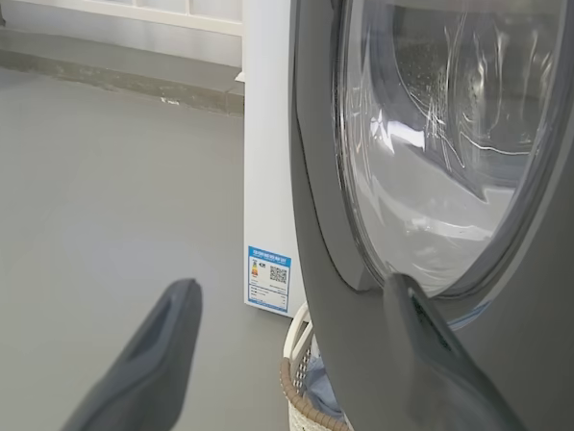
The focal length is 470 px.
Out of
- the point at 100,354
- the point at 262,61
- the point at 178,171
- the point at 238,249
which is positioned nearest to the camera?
the point at 262,61

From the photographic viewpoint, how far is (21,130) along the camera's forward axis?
1.246 metres

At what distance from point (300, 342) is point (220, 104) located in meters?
1.002

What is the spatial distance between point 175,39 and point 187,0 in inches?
7.22

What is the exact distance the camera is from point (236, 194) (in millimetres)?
1025

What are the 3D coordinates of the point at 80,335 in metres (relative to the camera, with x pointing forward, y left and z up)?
(0.683, 0.292, -0.170)

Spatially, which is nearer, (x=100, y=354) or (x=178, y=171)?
(x=100, y=354)

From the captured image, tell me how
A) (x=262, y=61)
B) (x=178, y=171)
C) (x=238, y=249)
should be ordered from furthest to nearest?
(x=178, y=171), (x=238, y=249), (x=262, y=61)

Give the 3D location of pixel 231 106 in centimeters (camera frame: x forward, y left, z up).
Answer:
(135.7, 16.0, 30.8)

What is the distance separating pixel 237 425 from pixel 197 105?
1.064 metres

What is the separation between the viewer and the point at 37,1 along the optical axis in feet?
4.804

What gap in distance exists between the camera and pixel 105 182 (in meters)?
1.041

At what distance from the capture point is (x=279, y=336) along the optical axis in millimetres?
694

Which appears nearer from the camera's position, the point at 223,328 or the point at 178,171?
the point at 223,328

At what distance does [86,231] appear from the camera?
2.920 feet

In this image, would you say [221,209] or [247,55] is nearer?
[247,55]

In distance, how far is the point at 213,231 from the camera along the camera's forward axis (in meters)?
0.910

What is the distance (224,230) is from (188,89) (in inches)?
25.74

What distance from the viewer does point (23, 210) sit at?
940 mm

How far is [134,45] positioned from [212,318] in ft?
3.872

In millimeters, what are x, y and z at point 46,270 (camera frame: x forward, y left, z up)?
(795, 396, -92)

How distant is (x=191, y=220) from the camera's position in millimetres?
935

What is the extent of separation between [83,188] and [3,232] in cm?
18.8
